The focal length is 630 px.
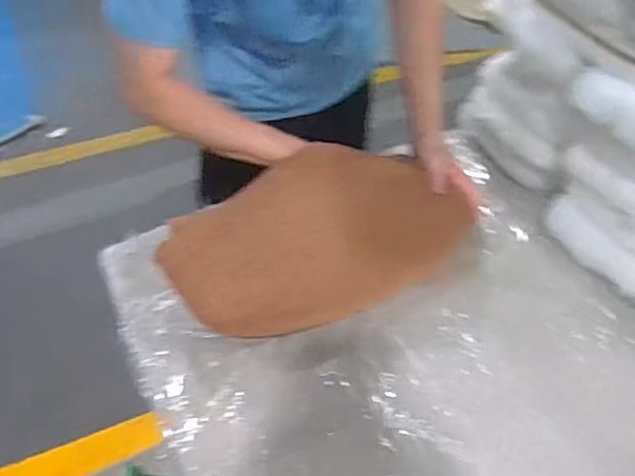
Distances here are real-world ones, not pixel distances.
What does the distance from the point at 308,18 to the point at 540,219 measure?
48.9 cm

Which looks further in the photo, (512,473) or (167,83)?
(167,83)

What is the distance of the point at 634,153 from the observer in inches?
29.21

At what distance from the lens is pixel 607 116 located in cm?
75.7

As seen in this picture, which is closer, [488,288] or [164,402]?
[164,402]

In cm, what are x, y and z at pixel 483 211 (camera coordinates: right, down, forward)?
(25.9, -4.2, 97.5)

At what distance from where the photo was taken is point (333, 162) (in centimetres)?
95.6

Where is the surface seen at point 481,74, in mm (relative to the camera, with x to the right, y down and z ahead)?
(266, -266, 1015)

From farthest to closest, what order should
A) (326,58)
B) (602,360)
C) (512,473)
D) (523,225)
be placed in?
1. (326,58)
2. (523,225)
3. (602,360)
4. (512,473)

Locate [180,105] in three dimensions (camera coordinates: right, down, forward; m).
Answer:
(-0.203, -0.197, 0.932)

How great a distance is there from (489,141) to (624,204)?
0.288 metres

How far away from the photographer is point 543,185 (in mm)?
988

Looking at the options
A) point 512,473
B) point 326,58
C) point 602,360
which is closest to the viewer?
point 512,473

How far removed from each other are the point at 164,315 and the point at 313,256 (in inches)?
8.44

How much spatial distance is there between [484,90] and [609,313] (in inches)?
16.08

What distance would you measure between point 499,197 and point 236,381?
541 millimetres

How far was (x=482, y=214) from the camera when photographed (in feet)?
3.175

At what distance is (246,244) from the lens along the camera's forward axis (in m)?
0.792

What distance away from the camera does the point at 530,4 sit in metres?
0.883

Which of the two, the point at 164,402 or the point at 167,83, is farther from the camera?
the point at 167,83

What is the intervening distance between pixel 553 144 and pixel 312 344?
466 millimetres

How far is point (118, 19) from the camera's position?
2.844ft

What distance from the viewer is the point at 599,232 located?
841 mm
